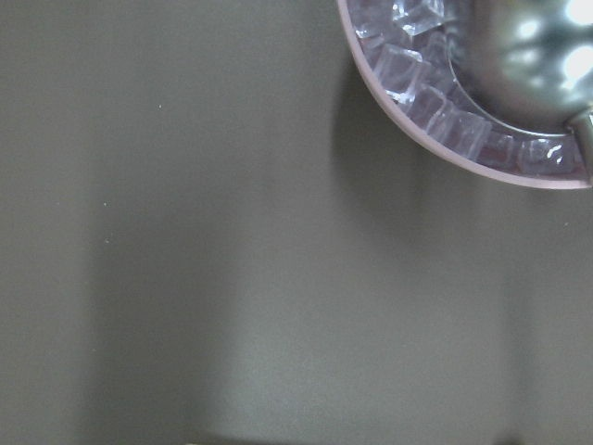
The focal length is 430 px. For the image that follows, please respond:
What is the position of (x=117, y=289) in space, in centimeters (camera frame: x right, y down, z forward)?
(-12.2, 4.7, 29.1)

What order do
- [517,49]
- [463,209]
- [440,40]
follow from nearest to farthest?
[517,49]
[440,40]
[463,209]

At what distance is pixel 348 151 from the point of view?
0.283 metres

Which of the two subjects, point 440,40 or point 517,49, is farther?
point 440,40

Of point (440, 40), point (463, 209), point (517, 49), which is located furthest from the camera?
point (463, 209)

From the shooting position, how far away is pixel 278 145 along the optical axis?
0.284 metres

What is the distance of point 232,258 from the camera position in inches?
11.34

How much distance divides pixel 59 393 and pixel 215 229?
157 mm

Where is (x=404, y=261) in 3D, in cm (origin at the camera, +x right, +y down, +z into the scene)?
(7.1, 2.7, 28.5)

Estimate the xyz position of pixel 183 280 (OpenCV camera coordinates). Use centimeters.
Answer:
(-7.7, 4.0, 29.0)

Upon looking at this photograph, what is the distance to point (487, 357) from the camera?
0.286 metres

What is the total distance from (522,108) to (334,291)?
0.156 m

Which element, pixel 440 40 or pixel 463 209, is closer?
pixel 440 40

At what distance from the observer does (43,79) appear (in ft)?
0.941

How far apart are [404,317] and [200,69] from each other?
213 mm

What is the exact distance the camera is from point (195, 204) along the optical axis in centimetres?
28.7

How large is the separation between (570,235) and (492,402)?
12.3cm

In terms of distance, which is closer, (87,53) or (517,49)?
(517,49)

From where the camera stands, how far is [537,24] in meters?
0.182

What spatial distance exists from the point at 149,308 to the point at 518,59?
0.846ft

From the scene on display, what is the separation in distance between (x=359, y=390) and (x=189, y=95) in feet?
0.750

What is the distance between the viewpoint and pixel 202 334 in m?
0.291

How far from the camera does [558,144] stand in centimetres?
19.6
